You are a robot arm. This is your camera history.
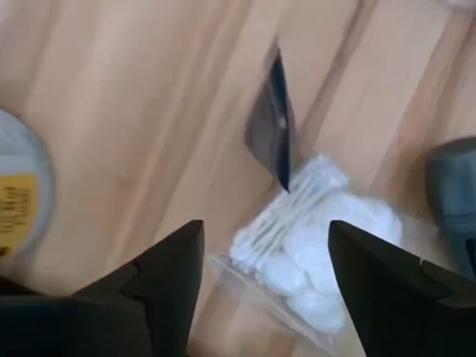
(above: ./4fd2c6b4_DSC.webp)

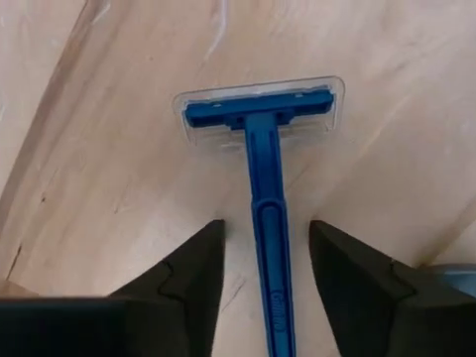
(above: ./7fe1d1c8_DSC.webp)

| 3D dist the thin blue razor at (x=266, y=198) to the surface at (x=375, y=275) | 3.2 centimetres |
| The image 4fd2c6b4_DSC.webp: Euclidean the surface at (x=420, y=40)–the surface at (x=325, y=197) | 11.3 centimetres |
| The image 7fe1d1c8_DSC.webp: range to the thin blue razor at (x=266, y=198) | 8.5 centimetres |
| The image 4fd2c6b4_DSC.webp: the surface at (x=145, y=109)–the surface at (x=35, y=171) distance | 7.6 centimetres |
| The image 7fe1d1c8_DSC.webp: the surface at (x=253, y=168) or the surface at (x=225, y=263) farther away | The surface at (x=225, y=263) |
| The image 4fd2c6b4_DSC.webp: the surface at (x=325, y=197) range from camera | 18.3 centimetres |
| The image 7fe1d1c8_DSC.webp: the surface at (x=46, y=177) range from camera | 10.4 centimetres |
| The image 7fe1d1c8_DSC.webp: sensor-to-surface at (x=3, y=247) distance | 11.3 centimetres |
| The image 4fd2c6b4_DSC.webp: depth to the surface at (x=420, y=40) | 19.4 centimetres |
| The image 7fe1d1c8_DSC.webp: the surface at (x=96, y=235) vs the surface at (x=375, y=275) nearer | The surface at (x=375, y=275) |
